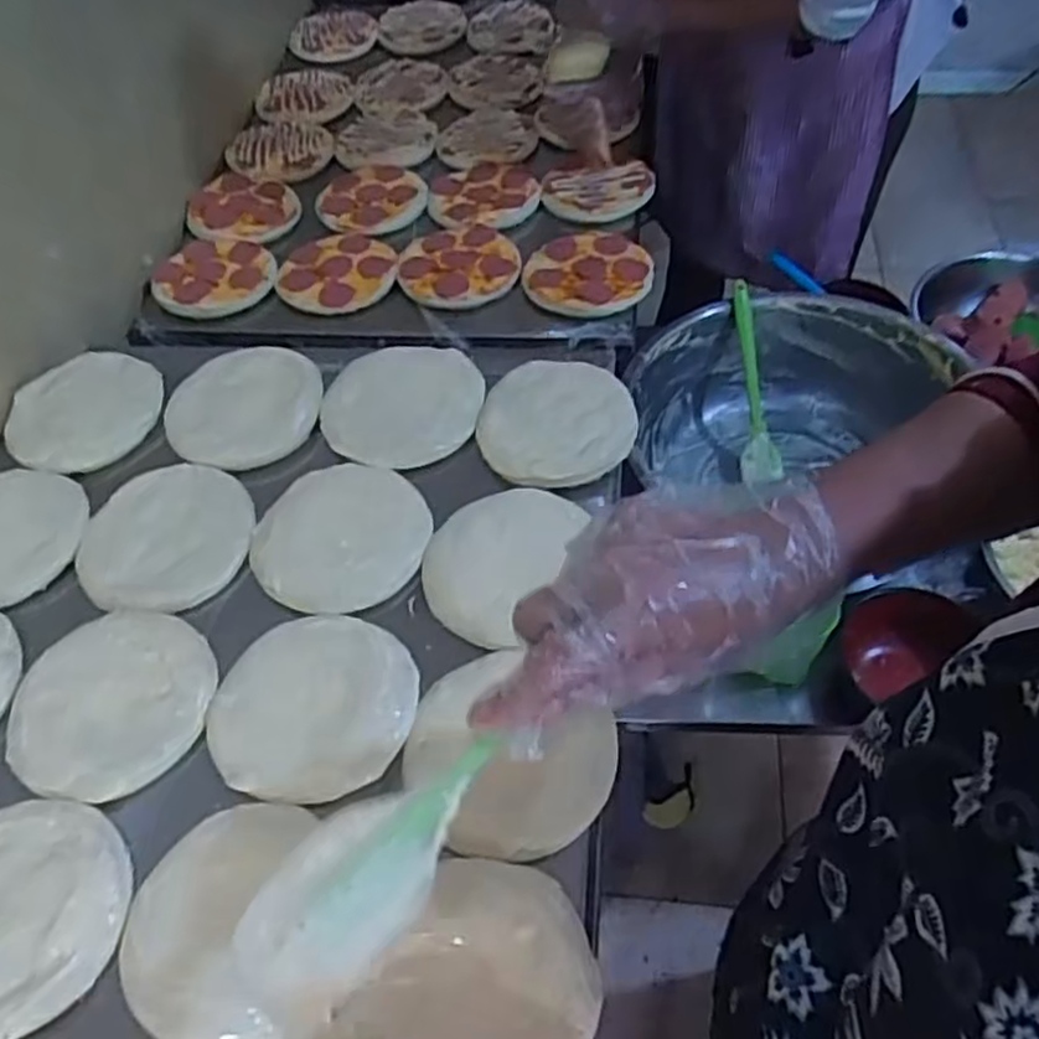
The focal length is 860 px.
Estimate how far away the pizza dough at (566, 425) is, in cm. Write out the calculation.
Opposite edges: (476, 425), (638, 425)
Actual size ≈ 14.3 cm
Size in pixels = 638 - 476 = 162 px
Distance from the camera = focal length · actual size / size in pixels = 860 · 14.3 / 162 = 75.9 cm
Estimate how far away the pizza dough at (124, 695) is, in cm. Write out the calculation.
Opposite edges: (12, 703), (210, 703)
Actual size ≈ 14.9 cm
Size in pixels = 210 - 12 = 198 px
Distance from the camera = focal length · actual size / size in pixels = 860 · 14.9 / 198 = 64.7 cm
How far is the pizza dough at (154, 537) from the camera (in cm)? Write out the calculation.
Opposite edges: (81, 537), (251, 537)
Actual size ≈ 14.6 cm
Size in pixels = 251 - 81 = 170 px
Distance from the camera = focal length · actual size / size in pixels = 860 · 14.6 / 170 = 73.9 cm
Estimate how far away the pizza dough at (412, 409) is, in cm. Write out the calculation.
Opposite edges: (320, 406), (482, 406)
Actual size ≈ 15.0 cm
Size in pixels = 482 - 320 = 162 px
Distance from the camera = focal length · actual size / size in pixels = 860 · 15.0 / 162 = 79.6 cm
